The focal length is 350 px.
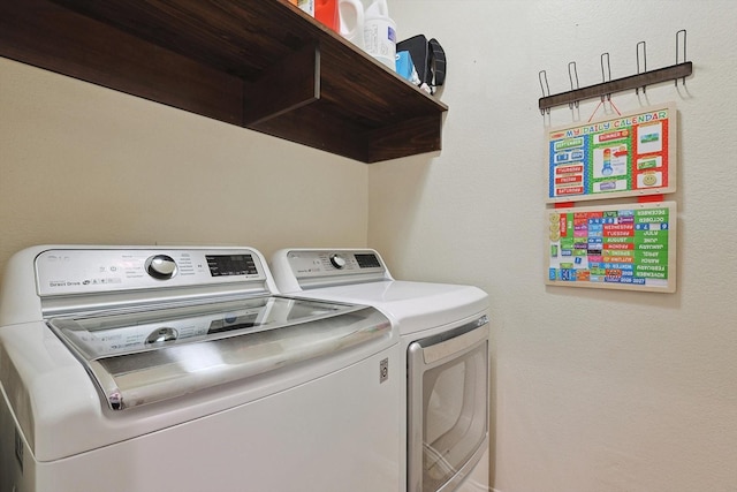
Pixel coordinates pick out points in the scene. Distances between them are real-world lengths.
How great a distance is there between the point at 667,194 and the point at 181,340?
128cm

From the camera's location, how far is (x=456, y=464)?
1.05 m

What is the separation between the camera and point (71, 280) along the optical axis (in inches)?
29.6

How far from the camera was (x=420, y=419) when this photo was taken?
858 millimetres

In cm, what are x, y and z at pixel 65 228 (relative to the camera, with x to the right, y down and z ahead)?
(-78, -4, 90)

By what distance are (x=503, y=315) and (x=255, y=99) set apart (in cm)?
120

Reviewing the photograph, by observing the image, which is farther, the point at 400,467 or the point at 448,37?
the point at 448,37

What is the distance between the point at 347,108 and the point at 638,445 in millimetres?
1566

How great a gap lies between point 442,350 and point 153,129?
1.06 metres

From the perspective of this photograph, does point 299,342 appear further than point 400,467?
No

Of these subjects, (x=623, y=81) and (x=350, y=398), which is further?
(x=623, y=81)

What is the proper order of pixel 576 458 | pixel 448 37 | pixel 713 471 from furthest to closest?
pixel 448 37
pixel 576 458
pixel 713 471

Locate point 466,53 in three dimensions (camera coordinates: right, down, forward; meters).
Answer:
(0.40, -0.78, 1.42)

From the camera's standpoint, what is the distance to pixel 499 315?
134 cm

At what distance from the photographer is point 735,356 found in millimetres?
932

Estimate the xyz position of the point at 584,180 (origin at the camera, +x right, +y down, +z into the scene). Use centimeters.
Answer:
(70, -21, 114)

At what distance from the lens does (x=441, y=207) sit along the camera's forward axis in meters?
1.50

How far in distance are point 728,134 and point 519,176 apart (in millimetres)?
539

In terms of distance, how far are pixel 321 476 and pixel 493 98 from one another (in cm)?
135

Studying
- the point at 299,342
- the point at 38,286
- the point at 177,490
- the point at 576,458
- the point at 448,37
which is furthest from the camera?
the point at 448,37

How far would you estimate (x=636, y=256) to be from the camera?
1.05 metres

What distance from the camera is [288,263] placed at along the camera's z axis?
1198 millimetres

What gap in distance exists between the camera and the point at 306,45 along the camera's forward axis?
1044 millimetres
